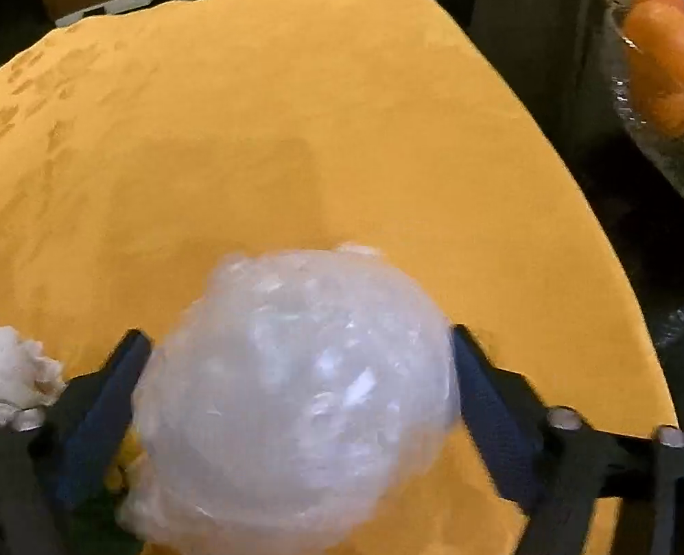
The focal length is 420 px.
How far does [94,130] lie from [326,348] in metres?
0.200

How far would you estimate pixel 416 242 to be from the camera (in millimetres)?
158

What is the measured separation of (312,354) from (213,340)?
0.074 ft

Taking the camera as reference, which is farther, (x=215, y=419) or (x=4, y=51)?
(x=4, y=51)

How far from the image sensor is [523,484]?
72 mm

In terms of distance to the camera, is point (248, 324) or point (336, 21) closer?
point (248, 324)

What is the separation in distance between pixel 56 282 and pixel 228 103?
0.419ft

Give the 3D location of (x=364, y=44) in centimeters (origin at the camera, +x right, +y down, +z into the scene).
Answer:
(1.7, -14.3, 23.3)

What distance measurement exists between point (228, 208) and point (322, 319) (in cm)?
9.6

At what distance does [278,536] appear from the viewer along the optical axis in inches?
3.07

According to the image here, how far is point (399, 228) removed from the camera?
0.162 meters

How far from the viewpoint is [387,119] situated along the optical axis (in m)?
0.194

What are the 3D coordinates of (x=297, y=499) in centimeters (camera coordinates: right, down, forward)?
(-0.8, 4.6, 7.8)

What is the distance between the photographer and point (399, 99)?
0.202 meters

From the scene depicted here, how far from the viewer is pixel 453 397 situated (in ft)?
0.340

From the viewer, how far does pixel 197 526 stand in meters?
0.079

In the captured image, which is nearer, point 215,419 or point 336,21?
point 215,419
